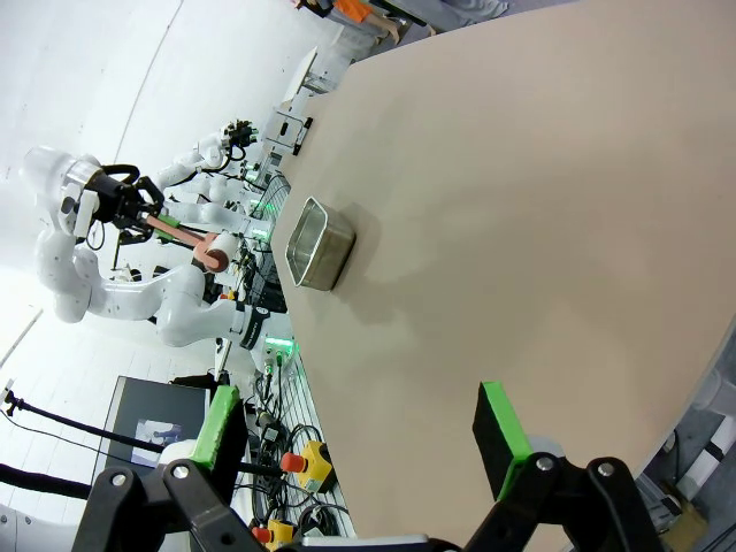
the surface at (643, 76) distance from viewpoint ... 24.5 centimetres
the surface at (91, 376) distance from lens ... 261.3 centimetres
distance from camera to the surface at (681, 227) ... 20.2 centimetres
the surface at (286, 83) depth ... 438.7 centimetres
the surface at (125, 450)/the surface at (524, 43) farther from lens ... The surface at (125, 450)
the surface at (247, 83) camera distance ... 422.9 centimetres
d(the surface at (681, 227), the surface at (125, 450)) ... 136.1 centimetres
